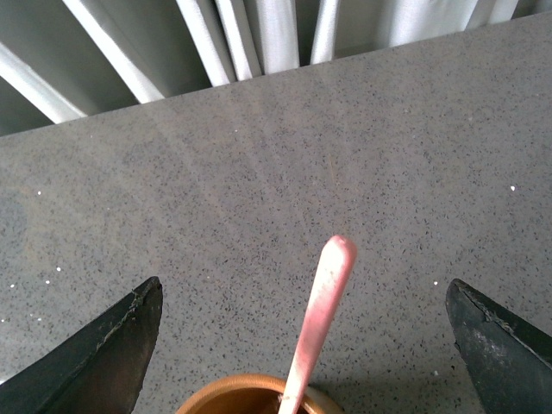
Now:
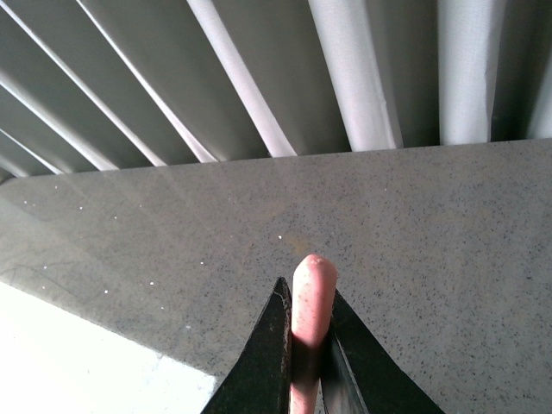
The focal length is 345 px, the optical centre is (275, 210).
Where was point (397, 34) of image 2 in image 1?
out of view
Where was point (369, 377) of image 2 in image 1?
on the gripper
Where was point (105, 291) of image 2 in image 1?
out of view
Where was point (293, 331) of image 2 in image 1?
moved
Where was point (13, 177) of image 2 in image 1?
out of view
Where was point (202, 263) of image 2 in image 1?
out of view
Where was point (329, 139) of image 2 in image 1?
[27, 114]
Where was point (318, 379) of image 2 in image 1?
on the gripper
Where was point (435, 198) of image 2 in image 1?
[110, 163]
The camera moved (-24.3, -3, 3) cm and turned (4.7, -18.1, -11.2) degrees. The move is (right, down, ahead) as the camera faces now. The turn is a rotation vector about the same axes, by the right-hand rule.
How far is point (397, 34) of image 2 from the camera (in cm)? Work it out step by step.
Same point in image 1: out of view, so can't triangulate
Depth: about 38.0 cm
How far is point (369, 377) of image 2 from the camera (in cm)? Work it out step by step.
Same point in image 1: it moves with the camera, so can't triangulate
Depth: about 6.4 cm
